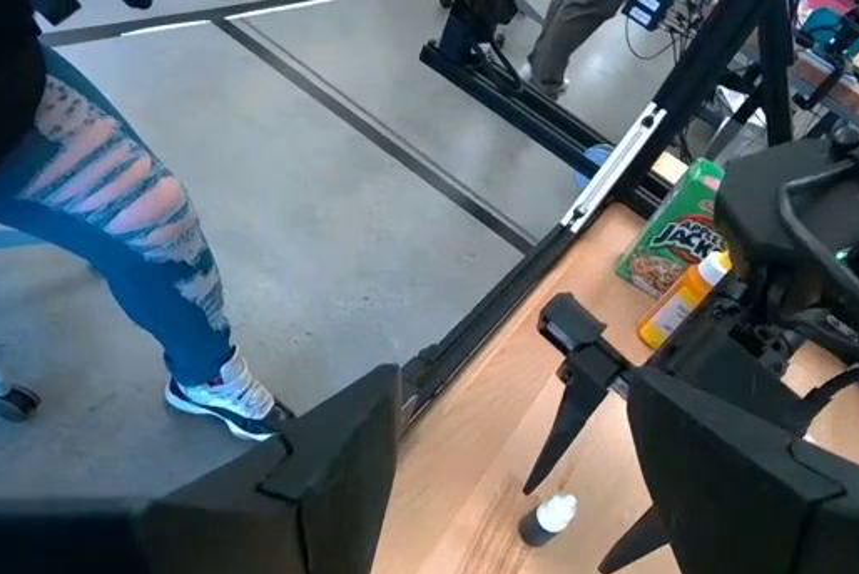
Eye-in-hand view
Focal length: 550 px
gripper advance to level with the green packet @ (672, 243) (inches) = 14.6
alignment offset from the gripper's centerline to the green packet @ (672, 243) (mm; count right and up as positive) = (+167, -67)
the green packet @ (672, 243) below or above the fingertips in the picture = above
